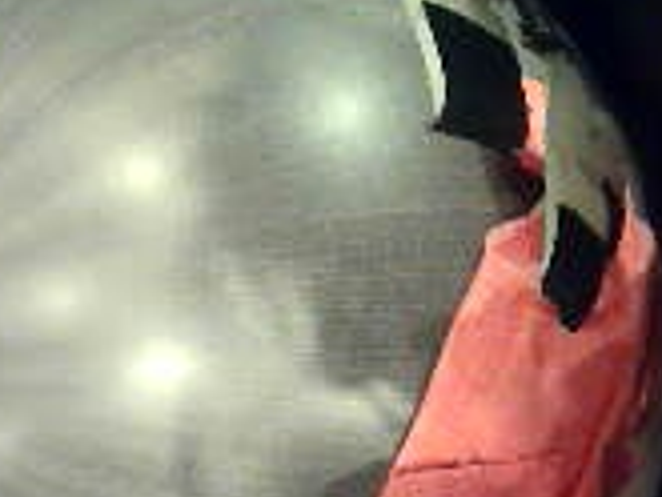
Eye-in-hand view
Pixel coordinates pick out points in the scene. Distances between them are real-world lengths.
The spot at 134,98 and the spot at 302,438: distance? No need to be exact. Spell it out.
Twenty-four centimetres.

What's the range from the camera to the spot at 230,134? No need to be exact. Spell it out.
Seventeen centimetres.

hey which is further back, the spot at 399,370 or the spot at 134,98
The spot at 134,98.

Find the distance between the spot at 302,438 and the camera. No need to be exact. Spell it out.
Fifteen centimetres.

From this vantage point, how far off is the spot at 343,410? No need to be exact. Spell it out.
Fifteen centimetres.

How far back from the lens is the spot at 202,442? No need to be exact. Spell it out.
Fourteen centimetres.

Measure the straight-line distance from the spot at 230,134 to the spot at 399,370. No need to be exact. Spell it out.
Fifteen centimetres.

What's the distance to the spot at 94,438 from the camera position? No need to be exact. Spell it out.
Fourteen centimetres.

